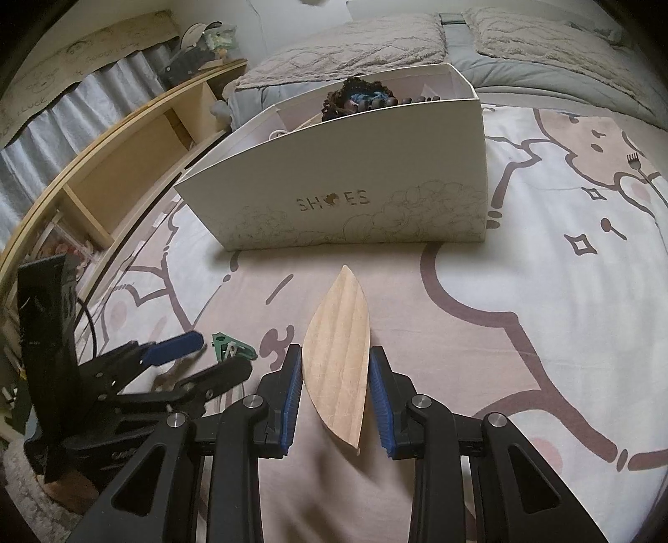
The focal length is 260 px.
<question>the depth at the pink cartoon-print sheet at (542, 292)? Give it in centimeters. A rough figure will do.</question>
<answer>13 cm</answer>
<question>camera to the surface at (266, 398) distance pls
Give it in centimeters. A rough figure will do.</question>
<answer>8 cm</answer>
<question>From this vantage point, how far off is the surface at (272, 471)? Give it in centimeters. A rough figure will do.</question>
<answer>12 cm</answer>
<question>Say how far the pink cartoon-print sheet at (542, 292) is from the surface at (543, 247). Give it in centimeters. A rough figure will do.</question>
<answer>5 cm</answer>
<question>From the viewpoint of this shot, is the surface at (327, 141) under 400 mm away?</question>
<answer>yep</answer>
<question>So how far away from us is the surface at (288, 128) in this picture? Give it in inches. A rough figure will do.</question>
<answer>16 in</answer>
